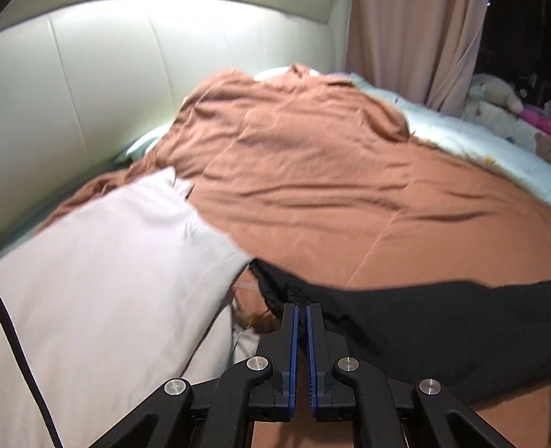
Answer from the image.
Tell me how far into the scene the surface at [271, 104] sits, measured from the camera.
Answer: ~46 centimetres
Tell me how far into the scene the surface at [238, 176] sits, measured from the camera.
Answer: ~41 centimetres
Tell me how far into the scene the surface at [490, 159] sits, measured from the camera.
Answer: ~61 centimetres
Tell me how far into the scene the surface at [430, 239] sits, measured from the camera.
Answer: ~35 centimetres
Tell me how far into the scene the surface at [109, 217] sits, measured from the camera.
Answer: ~29 centimetres
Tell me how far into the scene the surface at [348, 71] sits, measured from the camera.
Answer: ~130 centimetres
